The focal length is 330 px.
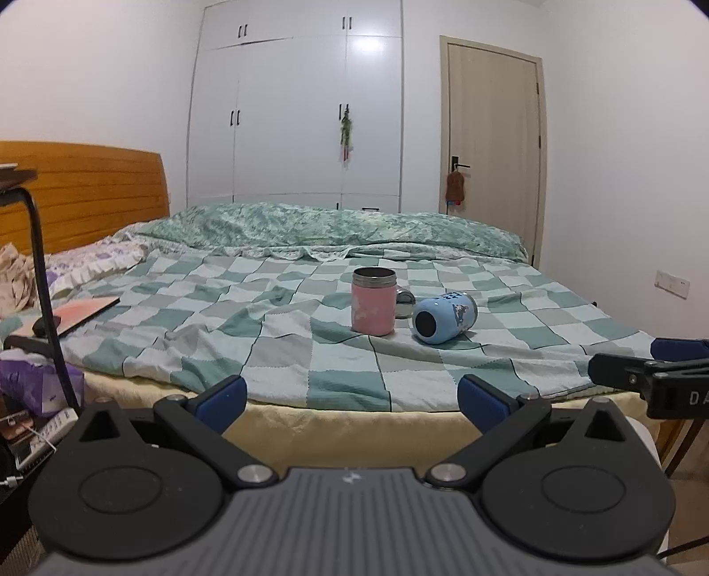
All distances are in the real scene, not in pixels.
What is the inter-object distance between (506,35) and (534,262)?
6.566ft

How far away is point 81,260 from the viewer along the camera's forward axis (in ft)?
2.696

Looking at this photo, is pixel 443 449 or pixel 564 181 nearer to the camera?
pixel 443 449

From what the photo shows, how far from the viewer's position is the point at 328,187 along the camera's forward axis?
235.2 cm

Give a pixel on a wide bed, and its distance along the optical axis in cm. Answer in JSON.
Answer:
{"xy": [310, 373], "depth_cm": 44.4}

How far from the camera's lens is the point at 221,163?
2.315 m

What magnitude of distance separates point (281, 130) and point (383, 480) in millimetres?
2594

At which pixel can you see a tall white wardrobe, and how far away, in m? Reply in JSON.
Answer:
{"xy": [297, 110], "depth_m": 2.190}

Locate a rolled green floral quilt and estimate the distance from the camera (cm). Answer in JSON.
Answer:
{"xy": [346, 230], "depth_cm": 131.3}

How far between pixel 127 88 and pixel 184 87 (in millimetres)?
742

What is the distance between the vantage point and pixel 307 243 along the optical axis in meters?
1.287

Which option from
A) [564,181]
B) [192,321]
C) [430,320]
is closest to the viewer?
[430,320]

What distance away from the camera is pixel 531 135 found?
2.179 metres

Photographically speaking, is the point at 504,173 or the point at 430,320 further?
the point at 504,173

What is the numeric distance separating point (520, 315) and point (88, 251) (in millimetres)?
1418

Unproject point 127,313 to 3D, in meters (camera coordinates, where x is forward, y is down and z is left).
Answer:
(0.631, 0.040, 0.528)

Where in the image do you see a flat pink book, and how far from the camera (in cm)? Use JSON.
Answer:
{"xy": [85, 312], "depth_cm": 59.5}

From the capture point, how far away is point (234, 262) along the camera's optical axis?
3.507 feet

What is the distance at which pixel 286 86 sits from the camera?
2.133 m

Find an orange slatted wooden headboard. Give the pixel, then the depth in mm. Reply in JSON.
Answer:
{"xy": [89, 190], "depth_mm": 1191}

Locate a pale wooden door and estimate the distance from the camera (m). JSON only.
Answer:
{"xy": [497, 133], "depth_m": 2.193}

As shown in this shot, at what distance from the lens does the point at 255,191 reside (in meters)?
2.376

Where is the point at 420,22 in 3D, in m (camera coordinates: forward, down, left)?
(1.939, -2.174, -0.504)
